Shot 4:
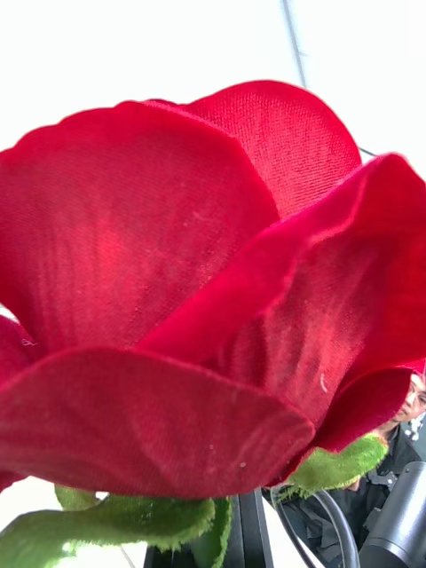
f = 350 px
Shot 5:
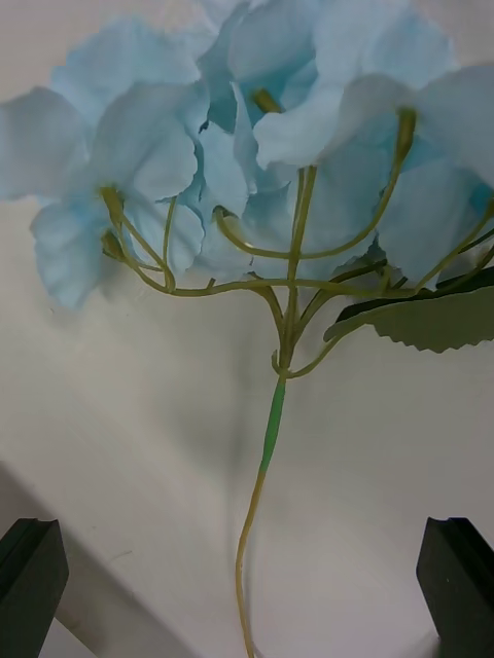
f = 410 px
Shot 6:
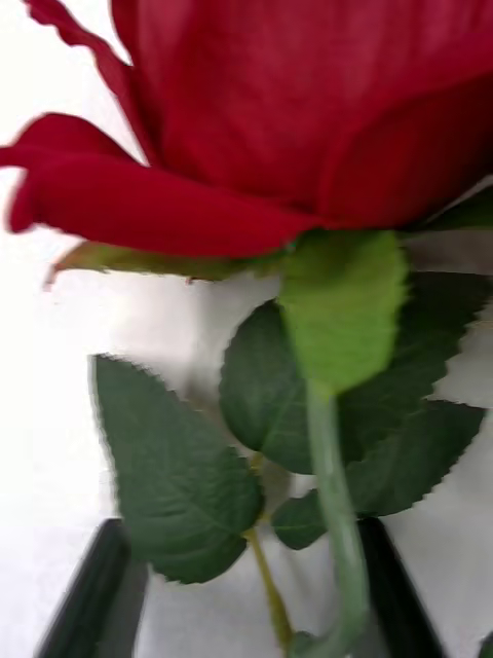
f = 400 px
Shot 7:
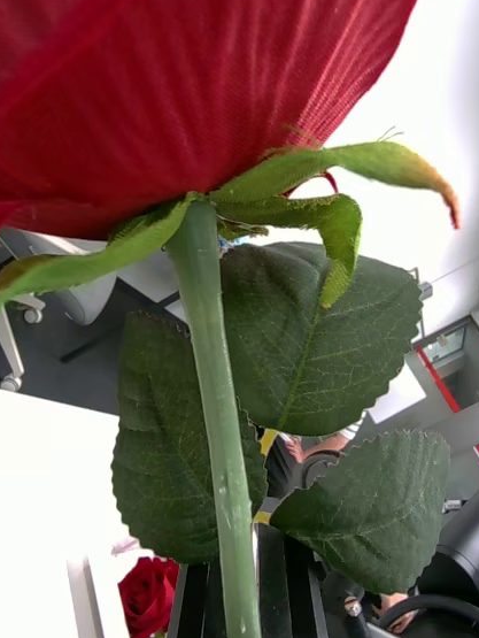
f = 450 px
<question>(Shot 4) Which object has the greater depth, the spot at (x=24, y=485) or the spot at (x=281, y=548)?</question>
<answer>the spot at (x=281, y=548)</answer>
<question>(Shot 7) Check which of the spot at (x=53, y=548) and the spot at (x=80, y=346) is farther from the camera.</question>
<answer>the spot at (x=80, y=346)</answer>
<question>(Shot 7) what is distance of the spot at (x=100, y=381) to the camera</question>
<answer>2152 millimeters</answer>
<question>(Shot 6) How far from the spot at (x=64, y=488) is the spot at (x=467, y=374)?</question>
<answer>107 millimeters</answer>
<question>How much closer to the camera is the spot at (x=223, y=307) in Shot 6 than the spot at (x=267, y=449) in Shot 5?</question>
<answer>66 millimeters</answer>
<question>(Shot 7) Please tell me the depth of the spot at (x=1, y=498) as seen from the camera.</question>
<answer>476 millimeters</answer>
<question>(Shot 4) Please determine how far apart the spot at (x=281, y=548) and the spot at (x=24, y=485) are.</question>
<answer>482 millimeters</answer>
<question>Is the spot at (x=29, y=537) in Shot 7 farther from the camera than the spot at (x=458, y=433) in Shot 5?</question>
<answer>yes</answer>
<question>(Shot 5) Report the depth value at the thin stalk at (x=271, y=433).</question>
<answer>167 millimeters</answer>
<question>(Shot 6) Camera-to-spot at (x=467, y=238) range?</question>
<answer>100 millimeters</answer>
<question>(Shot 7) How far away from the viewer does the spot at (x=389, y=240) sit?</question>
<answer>3635 millimeters</answer>
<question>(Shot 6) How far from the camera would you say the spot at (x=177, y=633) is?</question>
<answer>106 millimeters</answer>
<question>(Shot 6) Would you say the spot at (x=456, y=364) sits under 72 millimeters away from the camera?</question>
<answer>no</answer>
